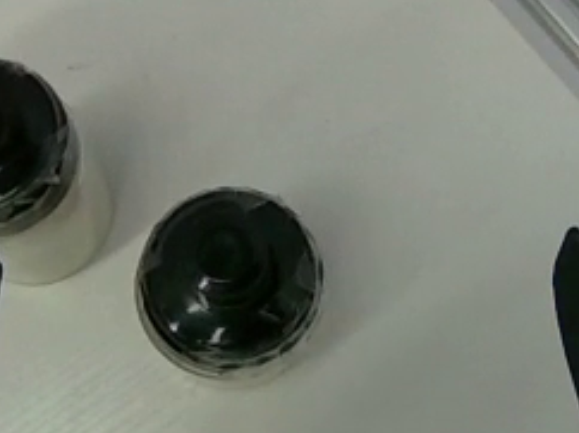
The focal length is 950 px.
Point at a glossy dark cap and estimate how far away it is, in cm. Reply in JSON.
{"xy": [226, 288], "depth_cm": 27.1}
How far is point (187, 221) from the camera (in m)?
0.30
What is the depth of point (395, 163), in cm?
42.2
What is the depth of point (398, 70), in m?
0.44
